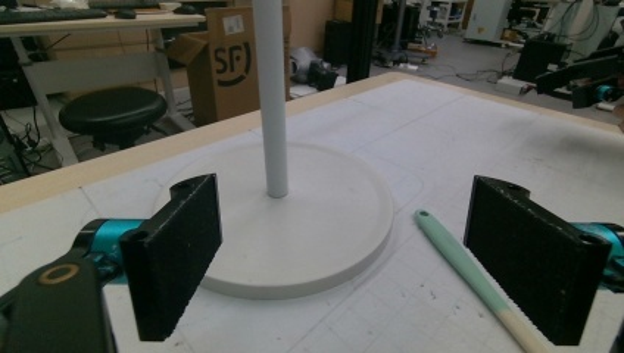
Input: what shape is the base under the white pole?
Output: It's a flat, round disc.
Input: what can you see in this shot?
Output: A white pole on a round base, a pale green stick-like handle, two black gripper fingers, a table, a stool and a cardboard box.
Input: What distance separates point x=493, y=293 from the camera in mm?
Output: 213 mm
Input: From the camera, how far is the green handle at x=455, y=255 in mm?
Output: 238 mm
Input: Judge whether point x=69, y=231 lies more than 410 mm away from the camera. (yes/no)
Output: no
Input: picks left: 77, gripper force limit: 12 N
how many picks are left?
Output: 77 picks
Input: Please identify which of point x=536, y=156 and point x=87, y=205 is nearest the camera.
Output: point x=87, y=205
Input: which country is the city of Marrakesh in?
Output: Marrakesh is in Morocco.
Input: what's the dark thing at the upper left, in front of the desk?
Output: It's a stool with a round black seat.
